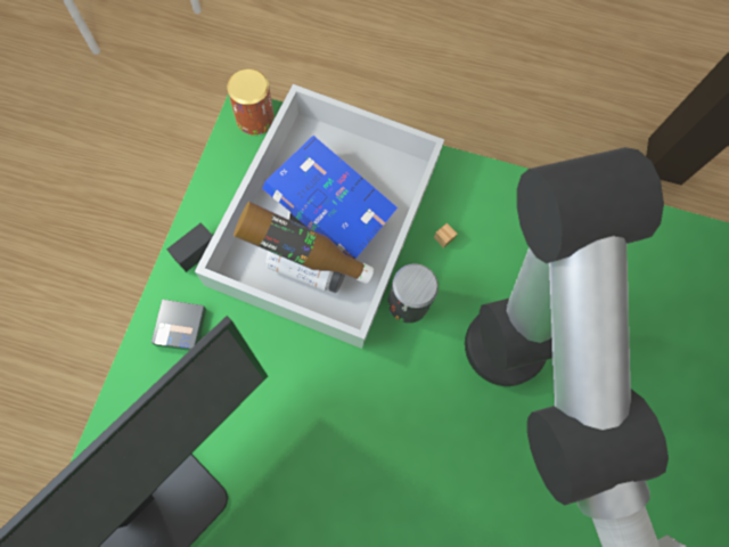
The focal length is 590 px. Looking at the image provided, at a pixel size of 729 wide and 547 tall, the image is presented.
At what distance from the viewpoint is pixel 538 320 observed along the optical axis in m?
0.803

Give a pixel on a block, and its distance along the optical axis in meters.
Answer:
(445, 235), 1.070 meters

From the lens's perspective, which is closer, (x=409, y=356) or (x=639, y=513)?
(x=639, y=513)

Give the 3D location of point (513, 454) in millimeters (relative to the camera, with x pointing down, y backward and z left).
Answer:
(298, -977, -246)

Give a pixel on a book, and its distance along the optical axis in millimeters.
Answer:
[329, 197], 1024 millimeters

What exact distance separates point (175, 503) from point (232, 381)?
12.15 inches

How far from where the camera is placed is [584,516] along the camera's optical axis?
37.45 inches

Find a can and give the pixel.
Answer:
(412,293)

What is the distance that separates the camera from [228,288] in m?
0.996

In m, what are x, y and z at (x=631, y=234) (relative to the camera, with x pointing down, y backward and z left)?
(-0.042, -0.628, -0.284)

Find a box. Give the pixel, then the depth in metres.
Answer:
[179, 325], 0.995 metres

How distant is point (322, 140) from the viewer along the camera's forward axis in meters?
1.149

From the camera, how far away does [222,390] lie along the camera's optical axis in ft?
2.417

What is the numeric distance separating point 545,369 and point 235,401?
1.743ft

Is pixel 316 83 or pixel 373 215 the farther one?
pixel 316 83

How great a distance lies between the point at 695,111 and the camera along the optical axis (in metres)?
1.725

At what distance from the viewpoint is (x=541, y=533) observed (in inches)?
37.00

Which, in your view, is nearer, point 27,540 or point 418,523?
point 27,540

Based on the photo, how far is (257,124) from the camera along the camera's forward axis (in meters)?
1.113

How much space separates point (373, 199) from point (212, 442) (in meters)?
0.492

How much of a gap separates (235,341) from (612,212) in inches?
16.35
